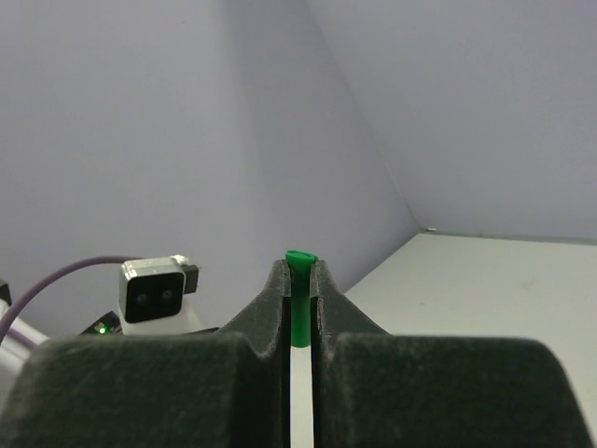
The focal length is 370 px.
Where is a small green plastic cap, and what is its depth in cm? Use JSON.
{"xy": [299, 260], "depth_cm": 13.9}
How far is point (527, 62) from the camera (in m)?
0.54
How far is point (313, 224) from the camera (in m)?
0.87
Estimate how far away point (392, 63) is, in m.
0.74
